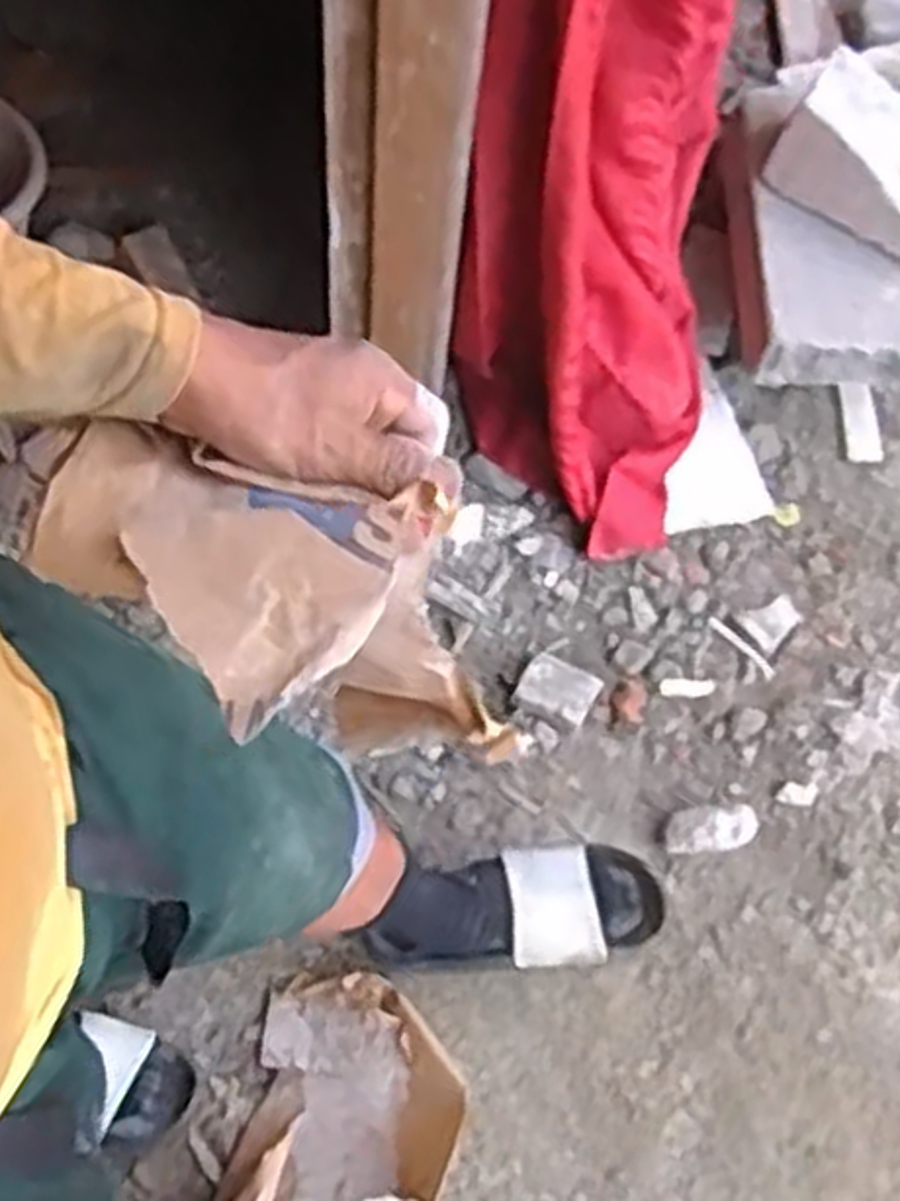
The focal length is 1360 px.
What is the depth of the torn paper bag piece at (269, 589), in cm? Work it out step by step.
Endpoints: (59, 453), (513, 750)
Physical span ≈ 21.1 cm
Span in pixels = √((513 - 59)² + (750 - 453)²) = 543 px
Distance = focal length · physical span / span in pixels = 1360 · 21.1 / 543 = 52.8 cm
